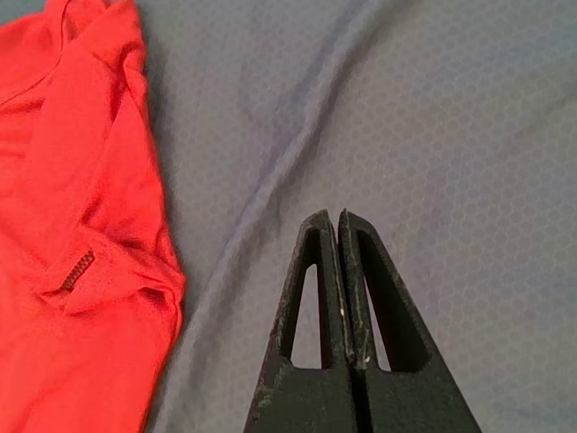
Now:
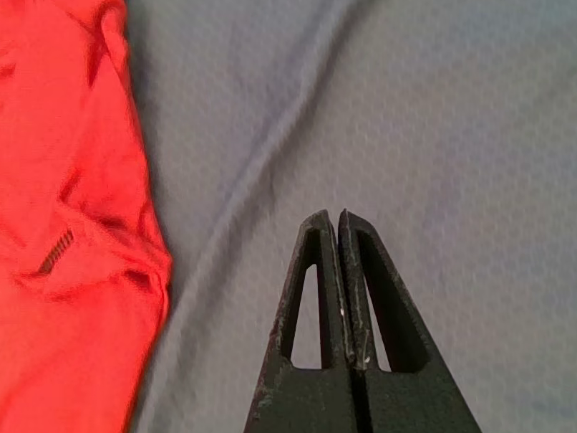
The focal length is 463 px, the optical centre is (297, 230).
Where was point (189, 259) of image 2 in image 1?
[201, 279]
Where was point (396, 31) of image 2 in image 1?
[391, 72]
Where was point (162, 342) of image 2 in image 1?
[175, 355]
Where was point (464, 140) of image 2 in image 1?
[453, 170]
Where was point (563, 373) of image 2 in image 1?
[545, 383]
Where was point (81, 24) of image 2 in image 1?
[105, 64]
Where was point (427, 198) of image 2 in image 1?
[420, 223]
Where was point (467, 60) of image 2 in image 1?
[454, 98]
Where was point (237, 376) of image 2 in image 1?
[245, 387]
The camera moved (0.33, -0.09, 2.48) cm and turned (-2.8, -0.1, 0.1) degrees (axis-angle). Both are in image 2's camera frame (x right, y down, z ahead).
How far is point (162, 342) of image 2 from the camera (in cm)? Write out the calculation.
In image 1: (175, 355)
Lens distortion: small
Corrected for the turn = (175, 355) rotated by (2.8, 0.1, -0.1) degrees = (178, 331)
Shift in x = 178 − 162 = 16 px
Pixels from centre = 178 − 297 = -119 px
Depth = (focal length × move right − pixels from centre × move ahead) ÷ shift = (463 × 0.33 − (-119) × 2.48) ÷ 16 = (152.79 − (-295.12)) ÷ 16 = 447.91 ÷ 16 = 28.0 cm
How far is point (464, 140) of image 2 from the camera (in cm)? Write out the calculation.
In image 1: (453, 170)
Lens distortion: small
Corrected for the turn = (453, 170) rotated by (2.8, 0.1, -0.1) degrees = (455, 147)
Shift in x = 455 − 464 = -9 px, too small to triangulate
Estimated depth ≈ 25.4 cm
